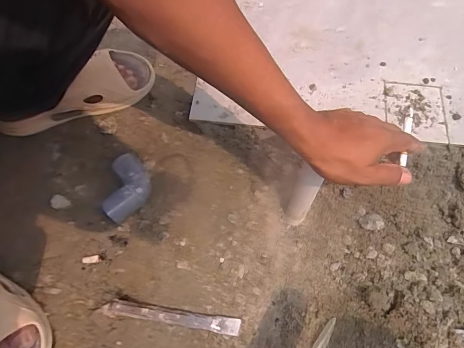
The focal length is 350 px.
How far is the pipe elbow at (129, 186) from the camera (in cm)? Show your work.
Edges: (135, 155), (117, 224)
Physical span: about 10.7 cm
Span in the image = sqrt((135 - 117)^2 + (224 - 155)^2) = 71 px
Distance = focal length * physical span / span in the image = 350 * 10.7 / 71 = 52.7 cm
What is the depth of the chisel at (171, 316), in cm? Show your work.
Edges: (102, 306), (240, 328)
Physical span: about 18.5 cm
Span in the image = sqrt((240 - 102)^2 + (328 - 306)^2) = 140 px
Distance = focal length * physical span / span in the image = 350 * 18.5 / 140 = 46.2 cm
